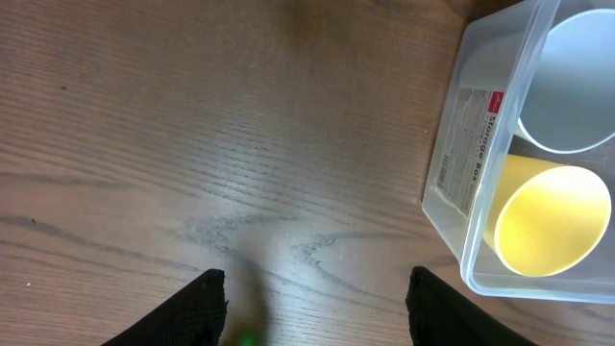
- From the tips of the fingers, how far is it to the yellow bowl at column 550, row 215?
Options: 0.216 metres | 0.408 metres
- 0.216 metres
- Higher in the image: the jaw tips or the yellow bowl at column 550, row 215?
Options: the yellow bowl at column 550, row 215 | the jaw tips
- the yellow bowl at column 550, row 215
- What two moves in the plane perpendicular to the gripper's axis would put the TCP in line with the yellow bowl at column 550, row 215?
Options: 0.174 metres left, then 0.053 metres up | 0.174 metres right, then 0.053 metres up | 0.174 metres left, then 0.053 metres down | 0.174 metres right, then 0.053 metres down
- 0.174 metres right, then 0.053 metres down
